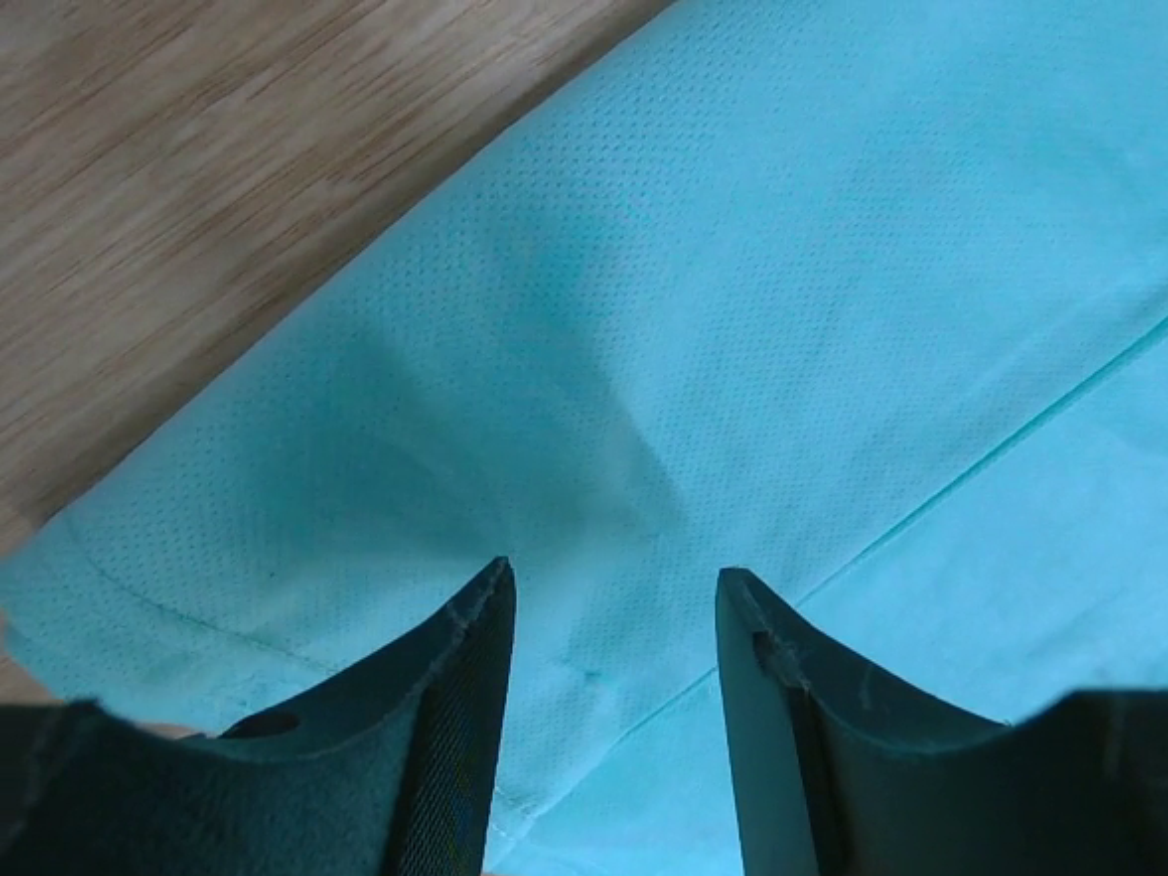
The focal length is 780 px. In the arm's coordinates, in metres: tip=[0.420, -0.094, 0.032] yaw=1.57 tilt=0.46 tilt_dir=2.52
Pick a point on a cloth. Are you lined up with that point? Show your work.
Cloth: pixel (863, 302)
Where the gripper would land: (594, 522)
Gap right in the image ≈ 0.057 m
Gap up in the image ≈ 0.043 m
Image right, in the arm's axes = (cos(yaw), sin(yaw)) = (cos(1.57), sin(1.57)) = (0.001, 1.000)
Image up, in the arm's axes = (-sin(yaw), cos(yaw)) = (-1.000, 0.001)
Move = gap right × image right + gap up × image up = 0.057 × (0.001, 1.000) + 0.043 × (-1.000, 0.001) = (-0.043, 0.057) m
New position = tip + move = (0.420, -0.094) + (-0.043, 0.057) = (0.377, -0.037) m
Length of the move = √((-0.043)² + 0.057²) = 0.071 m
Lined up (within 0.02 m)? 0.071 ≥ 0.02, so no
